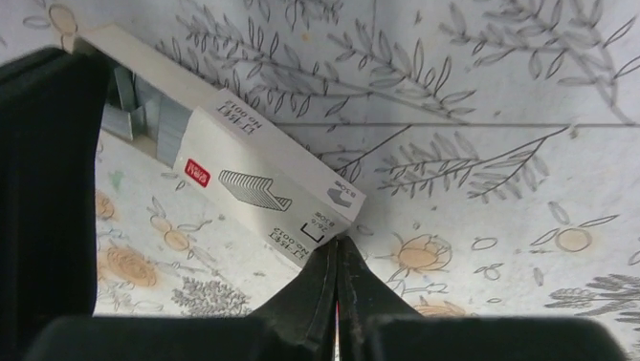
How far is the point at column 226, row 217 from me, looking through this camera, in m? 0.163
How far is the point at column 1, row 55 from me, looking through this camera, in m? 0.150
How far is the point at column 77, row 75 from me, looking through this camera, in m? 0.115
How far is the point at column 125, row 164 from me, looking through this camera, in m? 0.163
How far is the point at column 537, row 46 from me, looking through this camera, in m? 0.094
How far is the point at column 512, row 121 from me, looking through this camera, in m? 0.106
